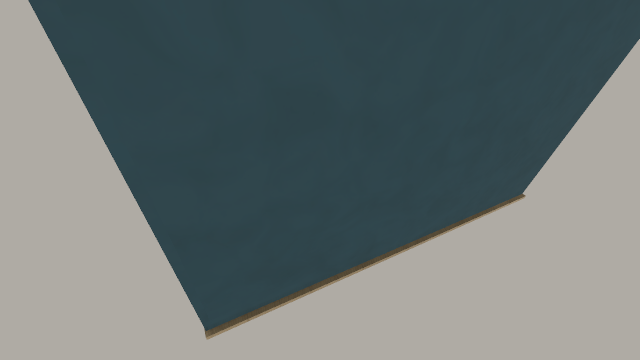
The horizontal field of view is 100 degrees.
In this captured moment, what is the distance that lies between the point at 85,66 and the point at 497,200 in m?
4.128

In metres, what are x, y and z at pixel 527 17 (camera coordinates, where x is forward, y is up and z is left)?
(1.684, 1.010, -1.289)

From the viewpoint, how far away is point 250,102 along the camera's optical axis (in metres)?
1.215

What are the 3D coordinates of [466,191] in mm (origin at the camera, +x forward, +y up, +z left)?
(2912, -124, -1574)

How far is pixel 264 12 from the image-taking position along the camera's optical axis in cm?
102.3

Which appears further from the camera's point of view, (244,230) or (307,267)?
(307,267)

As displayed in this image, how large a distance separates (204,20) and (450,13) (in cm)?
121.2

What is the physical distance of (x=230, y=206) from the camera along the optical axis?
5.048ft

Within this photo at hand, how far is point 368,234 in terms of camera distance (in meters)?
2.503

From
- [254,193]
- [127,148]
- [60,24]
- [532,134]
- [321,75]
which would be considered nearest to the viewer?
[60,24]

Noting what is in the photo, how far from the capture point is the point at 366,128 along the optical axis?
1646mm

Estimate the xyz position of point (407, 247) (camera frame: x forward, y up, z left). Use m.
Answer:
(3.027, -0.754, -0.977)

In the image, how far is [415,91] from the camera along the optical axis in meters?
1.640

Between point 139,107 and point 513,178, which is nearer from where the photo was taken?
point 139,107

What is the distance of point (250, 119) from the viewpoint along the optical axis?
4.153ft

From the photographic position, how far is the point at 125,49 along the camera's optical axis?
2.973 feet

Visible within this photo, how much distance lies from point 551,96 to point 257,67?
2.724 m

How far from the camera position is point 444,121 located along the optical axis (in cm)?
196.0

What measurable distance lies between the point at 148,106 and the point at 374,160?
1.335 meters

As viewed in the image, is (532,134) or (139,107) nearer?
(139,107)

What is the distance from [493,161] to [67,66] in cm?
319.3

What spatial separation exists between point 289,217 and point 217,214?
48.5cm

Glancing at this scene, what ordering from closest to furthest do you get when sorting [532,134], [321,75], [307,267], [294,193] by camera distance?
[321,75]
[294,193]
[307,267]
[532,134]
